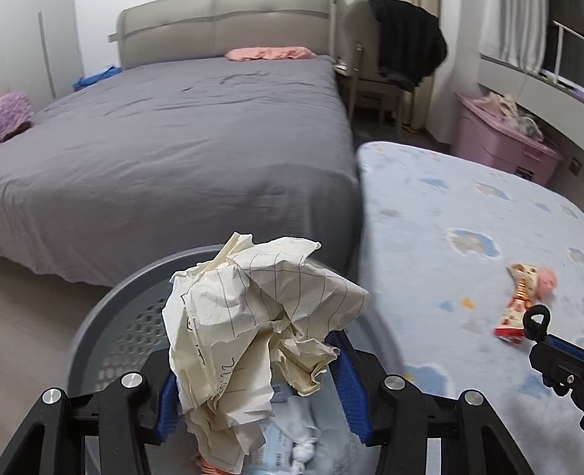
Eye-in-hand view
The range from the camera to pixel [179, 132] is 17.7 in.
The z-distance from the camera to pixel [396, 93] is 55.5 in.
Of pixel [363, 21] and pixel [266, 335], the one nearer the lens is pixel [266, 335].
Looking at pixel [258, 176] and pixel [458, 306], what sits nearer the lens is pixel [458, 306].
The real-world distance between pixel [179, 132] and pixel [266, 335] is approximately 18.0 in.
